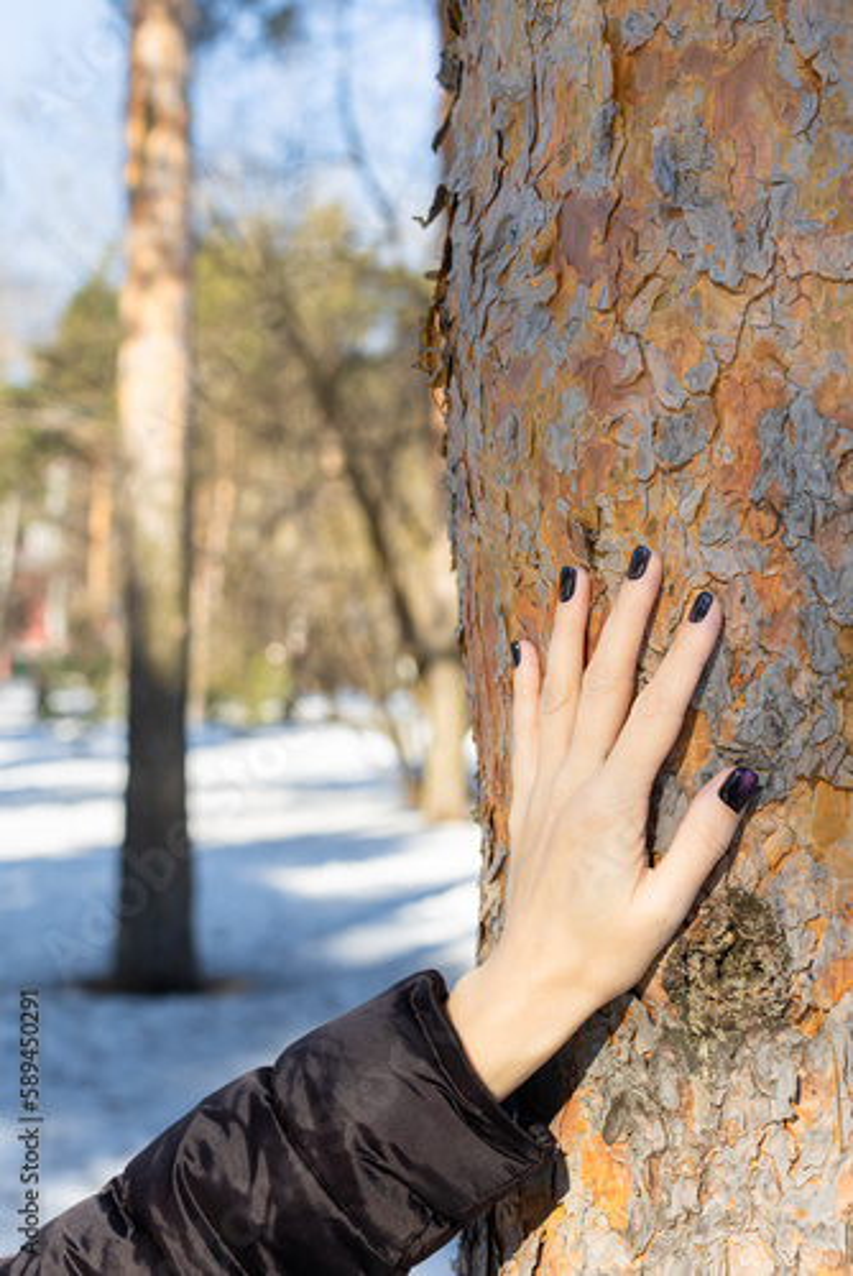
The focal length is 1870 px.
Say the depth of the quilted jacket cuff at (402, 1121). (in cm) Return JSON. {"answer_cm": 60.6}
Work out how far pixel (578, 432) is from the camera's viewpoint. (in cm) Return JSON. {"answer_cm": 64.2}
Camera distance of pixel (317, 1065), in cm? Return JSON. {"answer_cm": 62.0}
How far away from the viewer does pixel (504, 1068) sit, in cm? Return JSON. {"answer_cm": 61.1}
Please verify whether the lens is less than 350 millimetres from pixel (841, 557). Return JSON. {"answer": false}
